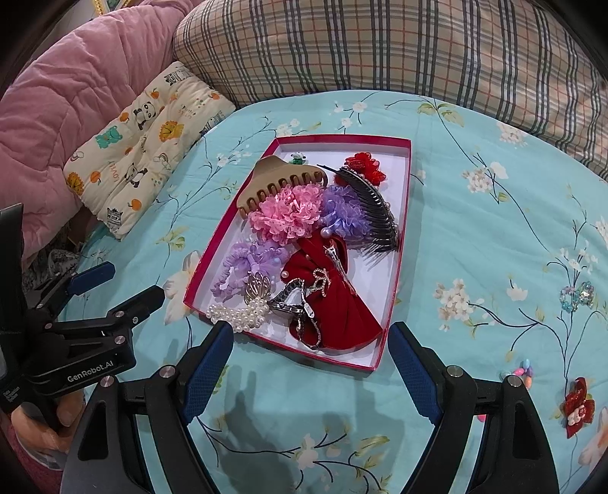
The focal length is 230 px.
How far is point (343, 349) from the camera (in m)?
0.183
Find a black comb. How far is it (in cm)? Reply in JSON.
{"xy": [380, 217], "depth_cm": 22.2}
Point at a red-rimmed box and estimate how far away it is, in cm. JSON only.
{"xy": [342, 138], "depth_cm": 30.5}
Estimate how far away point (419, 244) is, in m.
0.227
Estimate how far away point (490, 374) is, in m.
0.144
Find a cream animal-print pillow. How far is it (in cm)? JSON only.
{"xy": [144, 152], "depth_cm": 40.0}
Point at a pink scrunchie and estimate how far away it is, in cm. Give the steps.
Position in the image: (289, 213)
Edge pixels: (257, 233), (323, 196)
Span in pixels = sqrt((323 - 257)^2 + (233 - 196)^2) = 76 px
Real span ≈ 8.5 cm
Distance = focal length * real span / span in pixels = 230 * 8.5 / 76 = 25.7 cm
